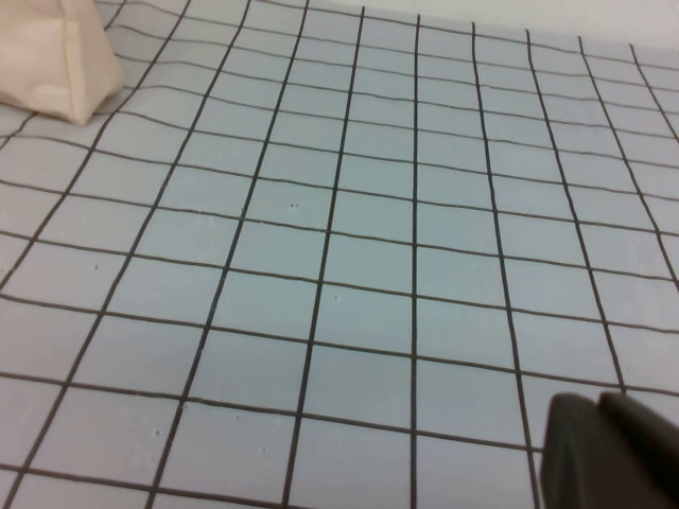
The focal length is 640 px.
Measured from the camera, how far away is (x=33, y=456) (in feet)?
0.95

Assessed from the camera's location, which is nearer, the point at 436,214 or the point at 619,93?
the point at 436,214

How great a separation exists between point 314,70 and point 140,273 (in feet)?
0.90

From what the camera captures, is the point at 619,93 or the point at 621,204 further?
the point at 619,93

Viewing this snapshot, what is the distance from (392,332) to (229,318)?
92mm

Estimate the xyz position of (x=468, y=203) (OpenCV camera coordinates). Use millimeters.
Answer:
(99, -42, 460)

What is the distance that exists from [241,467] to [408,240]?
0.625ft

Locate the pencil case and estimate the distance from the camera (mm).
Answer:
(53, 58), 436 mm

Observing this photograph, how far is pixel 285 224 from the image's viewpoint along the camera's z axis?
0.42 m

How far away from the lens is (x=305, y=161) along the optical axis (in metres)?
0.47

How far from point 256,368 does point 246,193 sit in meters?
0.14

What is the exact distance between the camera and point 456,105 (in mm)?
555

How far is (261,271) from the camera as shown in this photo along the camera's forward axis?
38.3 cm

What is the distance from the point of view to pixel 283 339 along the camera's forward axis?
0.35 m

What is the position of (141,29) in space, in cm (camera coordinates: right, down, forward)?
(-16.6, -20.5, 56.6)

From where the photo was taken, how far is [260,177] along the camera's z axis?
44.7cm

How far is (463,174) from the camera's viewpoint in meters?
0.48

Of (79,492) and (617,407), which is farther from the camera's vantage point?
(79,492)
